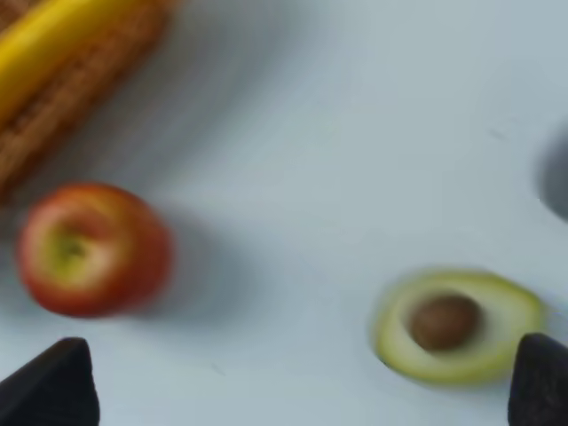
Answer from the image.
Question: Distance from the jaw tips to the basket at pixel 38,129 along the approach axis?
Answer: About 23.0cm along the axis.

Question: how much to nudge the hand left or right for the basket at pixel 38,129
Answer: Best guess: 15.4cm to the left.

